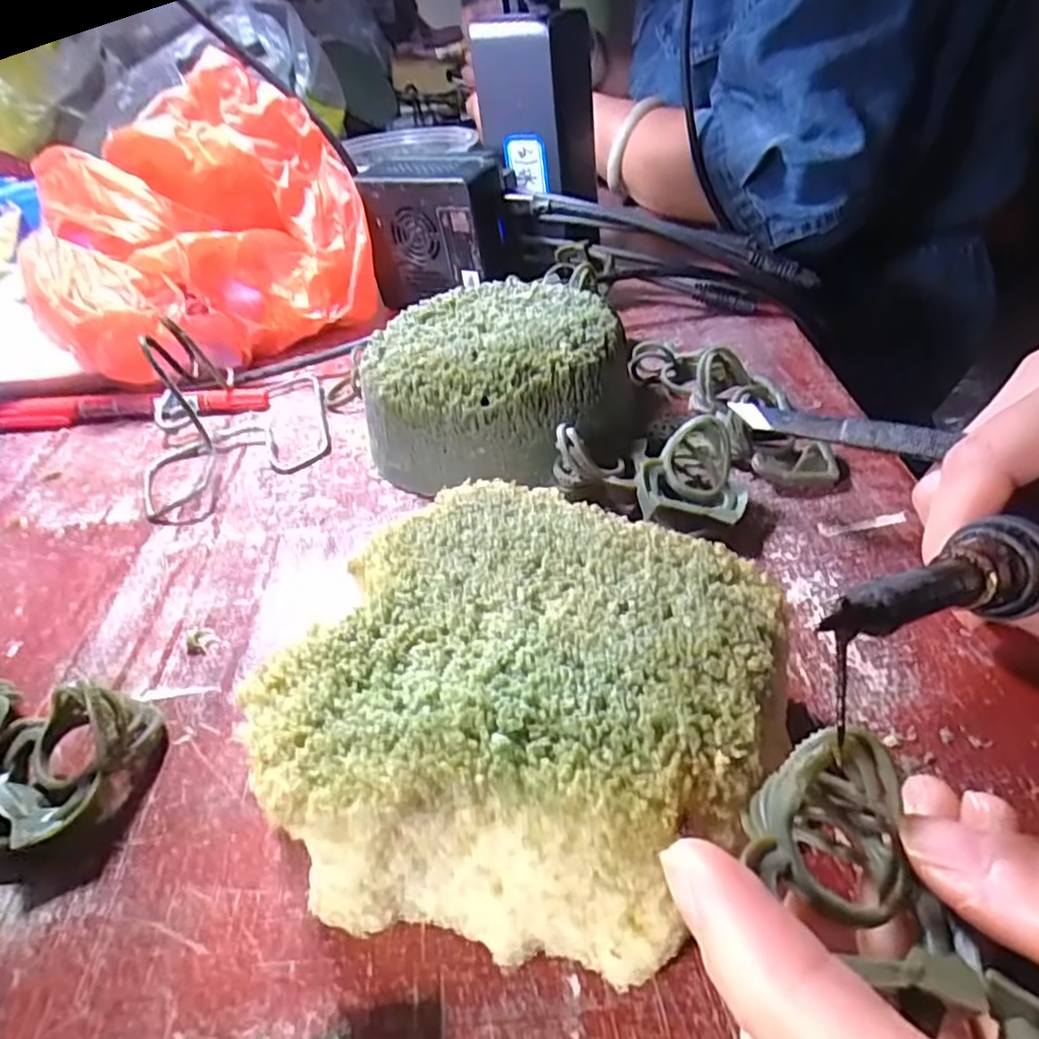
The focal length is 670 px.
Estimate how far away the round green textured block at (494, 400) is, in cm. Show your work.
Edges: (359, 387), (632, 387)
Real size ≈ 11.0 cm
Size in the image = 632 - 359 = 273 px
Distance = focal length * real size / size in the image = 670 * 11.0 / 273 = 27.0 cm
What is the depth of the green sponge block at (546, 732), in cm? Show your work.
Edges: (242, 739), (789, 739)
Real size ≈ 12.5 cm
Size in the image = 789 - 242 = 547 px
Distance = focal length * real size / size in the image = 670 * 12.5 / 547 = 15.3 cm
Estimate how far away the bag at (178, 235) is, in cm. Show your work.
Edges: (45, 332), (336, 152)
Real size ≈ 17.9 cm
Size in the image = sqrt((336 - 45)^2 + (332 - 152)^2) = 342 px
Distance = focal length * real size / size in the image = 670 * 17.9 / 342 = 35.1 cm
